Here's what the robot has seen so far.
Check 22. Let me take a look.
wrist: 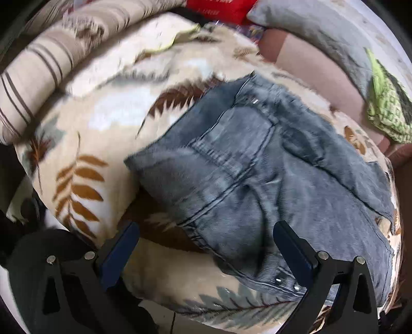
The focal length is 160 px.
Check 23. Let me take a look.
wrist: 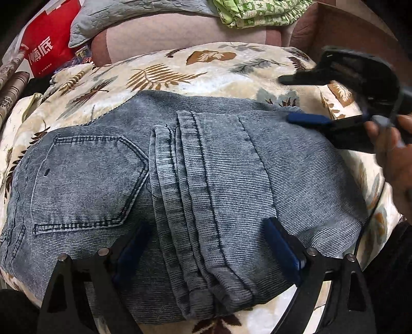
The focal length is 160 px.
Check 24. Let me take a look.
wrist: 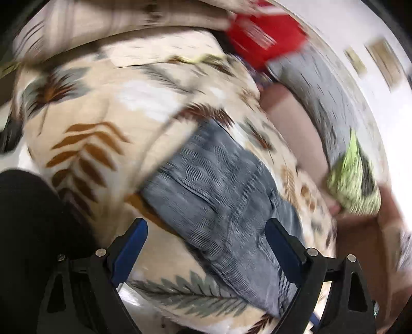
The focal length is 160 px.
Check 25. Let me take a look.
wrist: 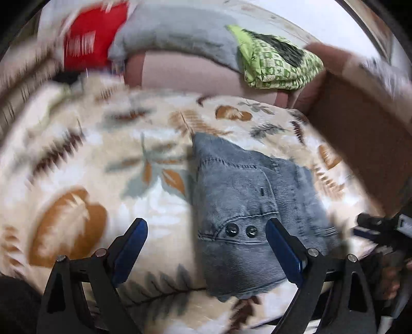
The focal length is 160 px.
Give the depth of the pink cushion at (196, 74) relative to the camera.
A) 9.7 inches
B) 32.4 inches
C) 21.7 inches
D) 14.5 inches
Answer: C
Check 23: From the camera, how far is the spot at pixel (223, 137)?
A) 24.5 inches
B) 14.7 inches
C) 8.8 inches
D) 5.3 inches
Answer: D
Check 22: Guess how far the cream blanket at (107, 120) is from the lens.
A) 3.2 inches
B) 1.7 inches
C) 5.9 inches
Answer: C
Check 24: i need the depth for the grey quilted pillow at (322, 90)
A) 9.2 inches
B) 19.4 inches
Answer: B
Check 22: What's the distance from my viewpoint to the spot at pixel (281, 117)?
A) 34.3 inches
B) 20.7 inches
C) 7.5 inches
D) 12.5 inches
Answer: C
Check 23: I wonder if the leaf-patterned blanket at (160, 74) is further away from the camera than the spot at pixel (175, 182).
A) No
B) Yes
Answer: B
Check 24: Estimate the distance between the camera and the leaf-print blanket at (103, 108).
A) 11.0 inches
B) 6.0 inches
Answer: B
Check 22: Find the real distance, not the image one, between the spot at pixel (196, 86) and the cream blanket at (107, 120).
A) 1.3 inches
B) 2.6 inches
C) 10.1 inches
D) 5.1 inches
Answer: D
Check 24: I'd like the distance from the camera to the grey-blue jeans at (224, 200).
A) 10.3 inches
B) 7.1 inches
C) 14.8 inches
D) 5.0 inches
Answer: B
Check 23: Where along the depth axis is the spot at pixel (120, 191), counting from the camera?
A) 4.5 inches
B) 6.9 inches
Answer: A
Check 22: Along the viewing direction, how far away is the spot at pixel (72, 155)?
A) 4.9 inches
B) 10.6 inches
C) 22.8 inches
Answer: A
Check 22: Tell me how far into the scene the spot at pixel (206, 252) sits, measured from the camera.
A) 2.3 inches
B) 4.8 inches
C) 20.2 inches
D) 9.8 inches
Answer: B
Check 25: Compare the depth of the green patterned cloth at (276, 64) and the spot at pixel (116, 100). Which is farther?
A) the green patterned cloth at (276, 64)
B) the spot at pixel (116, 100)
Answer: A
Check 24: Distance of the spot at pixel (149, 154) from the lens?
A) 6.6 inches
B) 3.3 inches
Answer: A
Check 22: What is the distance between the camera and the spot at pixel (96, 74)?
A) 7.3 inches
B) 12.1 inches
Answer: A
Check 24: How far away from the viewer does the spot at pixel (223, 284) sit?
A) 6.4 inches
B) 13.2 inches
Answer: A
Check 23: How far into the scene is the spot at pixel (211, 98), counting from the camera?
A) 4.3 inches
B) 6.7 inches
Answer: B
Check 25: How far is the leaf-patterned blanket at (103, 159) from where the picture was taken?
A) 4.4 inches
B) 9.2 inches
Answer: B
